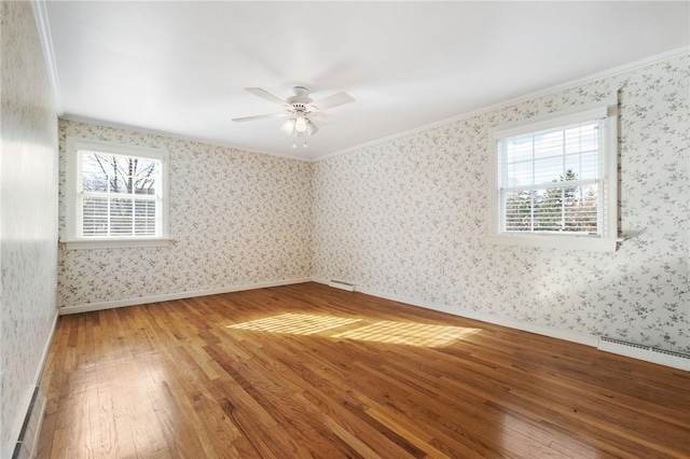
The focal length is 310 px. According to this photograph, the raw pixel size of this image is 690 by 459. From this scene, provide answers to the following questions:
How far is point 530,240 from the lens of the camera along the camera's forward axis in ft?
10.6

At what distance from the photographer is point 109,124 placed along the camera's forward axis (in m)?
4.10

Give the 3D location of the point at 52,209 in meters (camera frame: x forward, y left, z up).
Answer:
(3.16, 3.01, 0.20)

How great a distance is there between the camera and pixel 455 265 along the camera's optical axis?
3898 mm

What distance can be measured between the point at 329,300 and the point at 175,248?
8.09 feet

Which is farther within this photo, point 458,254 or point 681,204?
point 458,254

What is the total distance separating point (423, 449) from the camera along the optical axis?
1522 mm

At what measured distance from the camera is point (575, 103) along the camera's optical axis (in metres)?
2.96

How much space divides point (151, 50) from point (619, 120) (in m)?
3.99

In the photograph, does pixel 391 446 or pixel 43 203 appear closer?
pixel 391 446

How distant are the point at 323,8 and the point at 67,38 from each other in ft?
6.34

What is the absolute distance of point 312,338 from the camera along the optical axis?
3.04 meters

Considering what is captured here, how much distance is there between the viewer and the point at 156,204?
4.56 m

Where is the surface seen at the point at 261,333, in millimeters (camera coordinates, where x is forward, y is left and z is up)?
(3180, 863, -1075)

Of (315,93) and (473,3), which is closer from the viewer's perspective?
(473,3)

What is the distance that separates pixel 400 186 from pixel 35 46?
12.7 ft

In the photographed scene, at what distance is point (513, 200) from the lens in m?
3.41

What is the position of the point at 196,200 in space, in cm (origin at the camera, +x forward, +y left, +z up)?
(484, 233, 45)

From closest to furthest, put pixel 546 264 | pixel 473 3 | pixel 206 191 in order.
pixel 473 3 → pixel 546 264 → pixel 206 191

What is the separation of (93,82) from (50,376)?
2596mm

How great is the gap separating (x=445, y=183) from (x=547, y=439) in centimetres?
292

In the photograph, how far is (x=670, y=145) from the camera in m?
2.50

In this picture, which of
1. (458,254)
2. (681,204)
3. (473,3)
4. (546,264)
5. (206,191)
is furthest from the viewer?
(206,191)
